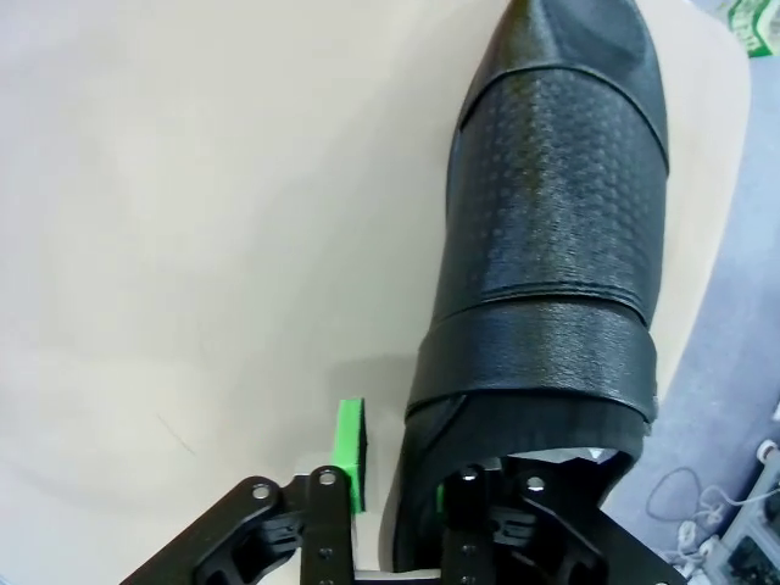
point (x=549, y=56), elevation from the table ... 39 mm
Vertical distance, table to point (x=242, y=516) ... 107 mm
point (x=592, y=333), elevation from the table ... 84 mm
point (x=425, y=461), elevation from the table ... 91 mm
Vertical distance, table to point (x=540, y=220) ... 63 mm
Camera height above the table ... 177 mm
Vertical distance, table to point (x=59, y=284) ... 0 mm
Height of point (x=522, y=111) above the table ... 44 mm
